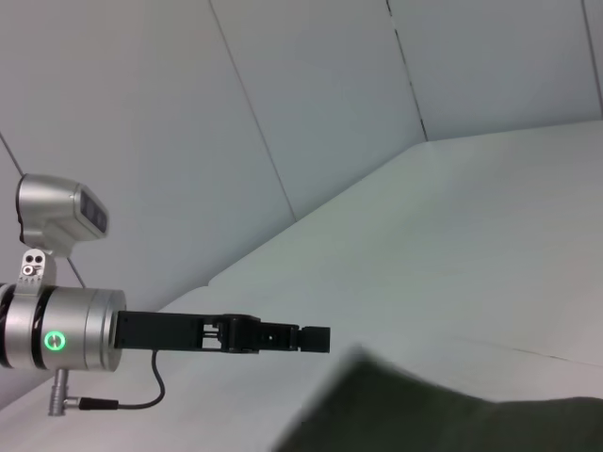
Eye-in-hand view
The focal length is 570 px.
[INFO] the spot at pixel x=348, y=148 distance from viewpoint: 45.5in
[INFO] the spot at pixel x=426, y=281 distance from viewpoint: 25.8in
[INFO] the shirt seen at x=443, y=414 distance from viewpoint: 17.3in
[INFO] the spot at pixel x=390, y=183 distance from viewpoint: 42.0in
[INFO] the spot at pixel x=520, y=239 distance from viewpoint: 26.3in
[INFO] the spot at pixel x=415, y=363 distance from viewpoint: 20.3in
